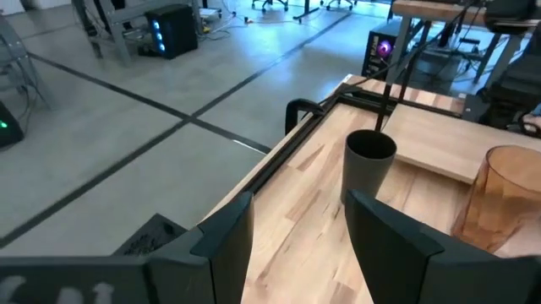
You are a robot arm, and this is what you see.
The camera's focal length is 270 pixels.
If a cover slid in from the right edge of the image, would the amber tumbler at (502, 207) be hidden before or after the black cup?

before

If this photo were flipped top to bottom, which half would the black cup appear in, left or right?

right

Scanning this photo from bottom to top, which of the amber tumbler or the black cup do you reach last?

the black cup

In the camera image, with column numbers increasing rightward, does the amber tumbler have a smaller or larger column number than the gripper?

larger

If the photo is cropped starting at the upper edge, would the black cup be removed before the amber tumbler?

yes

